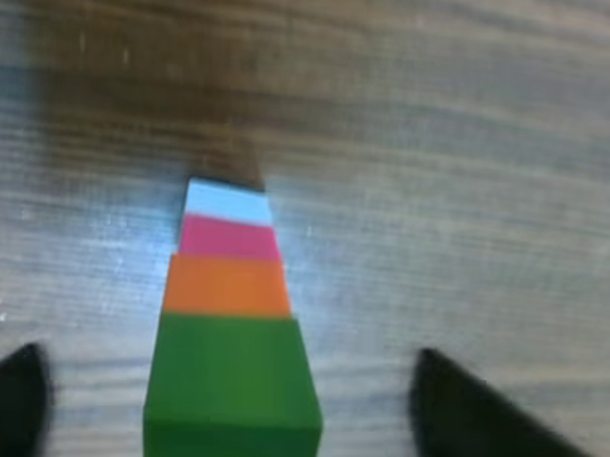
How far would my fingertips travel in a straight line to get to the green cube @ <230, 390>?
approx 18 millimetres
